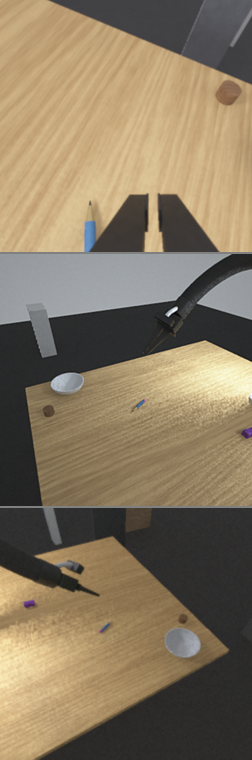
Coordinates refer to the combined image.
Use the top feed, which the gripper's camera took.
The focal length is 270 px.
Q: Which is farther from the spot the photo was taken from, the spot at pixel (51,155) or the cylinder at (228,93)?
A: the cylinder at (228,93)
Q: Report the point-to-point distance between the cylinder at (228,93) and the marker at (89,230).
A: 356 mm
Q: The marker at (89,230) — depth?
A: 325 mm
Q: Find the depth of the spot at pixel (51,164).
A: 385 mm
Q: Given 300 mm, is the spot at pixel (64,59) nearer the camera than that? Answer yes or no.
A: no
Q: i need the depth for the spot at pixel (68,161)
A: 392 mm
